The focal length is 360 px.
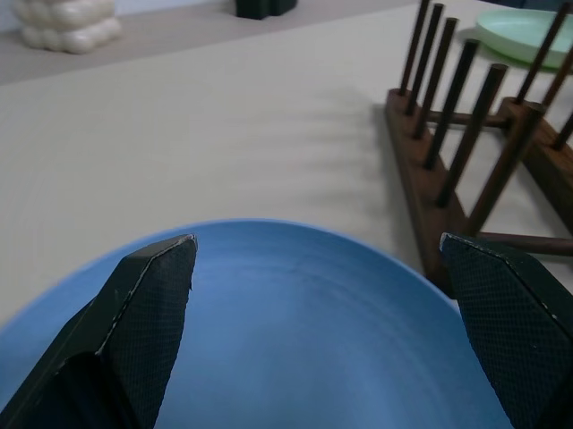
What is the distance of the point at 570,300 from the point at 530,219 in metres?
0.177

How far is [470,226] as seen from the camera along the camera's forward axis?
0.520ft

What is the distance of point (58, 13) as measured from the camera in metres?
0.393

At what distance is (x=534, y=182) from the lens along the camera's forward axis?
9.45 inches

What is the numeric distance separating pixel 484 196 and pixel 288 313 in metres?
0.094

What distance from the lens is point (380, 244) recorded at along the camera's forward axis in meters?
0.192

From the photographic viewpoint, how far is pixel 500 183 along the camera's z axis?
136 mm

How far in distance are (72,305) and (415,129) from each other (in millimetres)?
223

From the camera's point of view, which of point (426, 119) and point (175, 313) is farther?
point (426, 119)

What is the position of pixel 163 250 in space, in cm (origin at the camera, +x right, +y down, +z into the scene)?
(-2.8, 0.8, 8.3)

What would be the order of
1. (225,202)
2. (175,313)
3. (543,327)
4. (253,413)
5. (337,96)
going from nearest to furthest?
1. (543,327)
2. (175,313)
3. (253,413)
4. (225,202)
5. (337,96)

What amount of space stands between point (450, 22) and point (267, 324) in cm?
19.2

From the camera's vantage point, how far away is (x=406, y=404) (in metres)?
0.125

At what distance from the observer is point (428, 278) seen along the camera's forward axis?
17.1cm

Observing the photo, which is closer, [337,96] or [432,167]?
[432,167]

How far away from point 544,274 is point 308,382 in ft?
0.298

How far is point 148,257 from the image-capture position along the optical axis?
0.252ft

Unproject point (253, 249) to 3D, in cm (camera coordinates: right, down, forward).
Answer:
(-1.5, 1.6, 16.9)

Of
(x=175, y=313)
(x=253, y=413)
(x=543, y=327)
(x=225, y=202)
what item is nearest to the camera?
(x=543, y=327)

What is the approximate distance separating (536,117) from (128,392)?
14.2 centimetres

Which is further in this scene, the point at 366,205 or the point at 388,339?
the point at 366,205

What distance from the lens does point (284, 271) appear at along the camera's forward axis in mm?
164

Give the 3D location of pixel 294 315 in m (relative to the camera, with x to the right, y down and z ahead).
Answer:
(0.004, 0.043, 0.151)
